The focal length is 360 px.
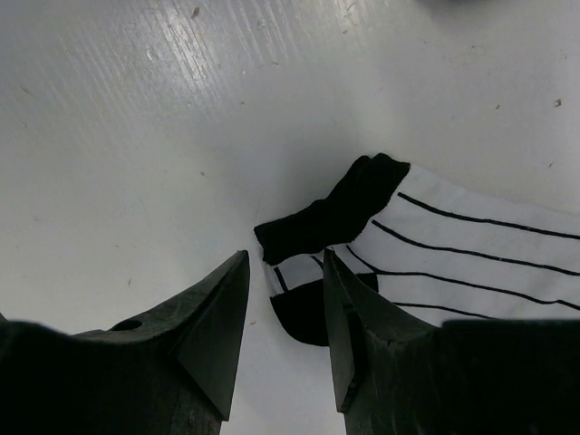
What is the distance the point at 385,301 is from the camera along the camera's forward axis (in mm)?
94

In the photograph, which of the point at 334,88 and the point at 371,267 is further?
the point at 371,267

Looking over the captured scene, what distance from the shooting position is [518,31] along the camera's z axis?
12.9 cm

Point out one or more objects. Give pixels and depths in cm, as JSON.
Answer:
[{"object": "white thin-striped sock", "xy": [471, 263], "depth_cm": 16.6}]

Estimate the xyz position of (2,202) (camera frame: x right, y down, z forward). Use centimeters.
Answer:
(-13.6, -0.6, 16.2)

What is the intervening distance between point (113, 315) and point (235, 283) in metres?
0.104

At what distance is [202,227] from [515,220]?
0.460 ft

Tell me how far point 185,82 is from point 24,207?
9.8 cm

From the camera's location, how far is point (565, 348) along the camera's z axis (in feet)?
0.106

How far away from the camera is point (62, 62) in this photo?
0.454 ft

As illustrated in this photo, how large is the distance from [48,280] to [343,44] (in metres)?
0.178

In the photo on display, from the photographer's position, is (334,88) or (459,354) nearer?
(459,354)

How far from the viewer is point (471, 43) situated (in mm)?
131

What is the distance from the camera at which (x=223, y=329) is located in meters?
0.102

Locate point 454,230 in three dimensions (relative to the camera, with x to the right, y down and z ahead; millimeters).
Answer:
(69, 7, 157)

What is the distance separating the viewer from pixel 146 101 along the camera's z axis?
0.143 meters

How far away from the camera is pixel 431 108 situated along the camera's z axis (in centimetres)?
14.0

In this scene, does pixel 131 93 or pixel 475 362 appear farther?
pixel 131 93
